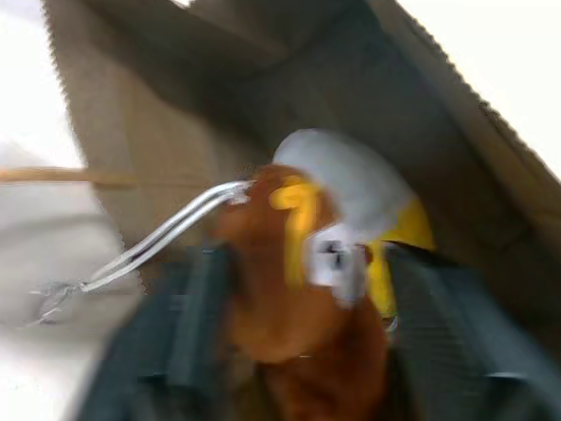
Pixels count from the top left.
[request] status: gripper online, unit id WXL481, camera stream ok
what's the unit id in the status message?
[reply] WXL481
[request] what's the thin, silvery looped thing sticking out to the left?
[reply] a loop of cord or string
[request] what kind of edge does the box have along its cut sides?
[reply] a jagged, corrugated edge
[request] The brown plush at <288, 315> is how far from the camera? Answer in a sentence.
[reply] Measured from the camera, the brown plush at <288, 315> is 9.9 cm away.
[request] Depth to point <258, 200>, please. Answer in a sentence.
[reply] The camera sees point <258, 200> at a depth of 10.0 cm.
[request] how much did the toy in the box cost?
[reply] i can't tell its price from the photo.
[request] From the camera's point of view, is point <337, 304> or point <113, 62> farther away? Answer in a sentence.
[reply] From the camera's viewpoint, the farther of point <113, 62> and point <337, 304> is point <113, 62>.
